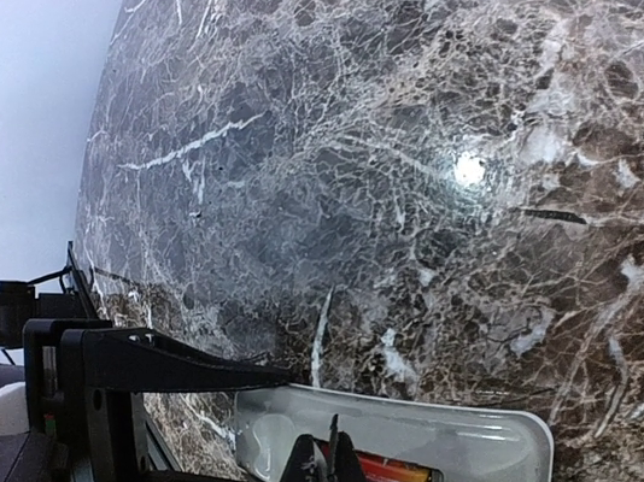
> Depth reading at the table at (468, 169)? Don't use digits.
eleven centimetres
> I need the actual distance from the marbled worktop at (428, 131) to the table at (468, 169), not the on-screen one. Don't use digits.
two centimetres
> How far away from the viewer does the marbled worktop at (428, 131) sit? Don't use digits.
thirteen centimetres
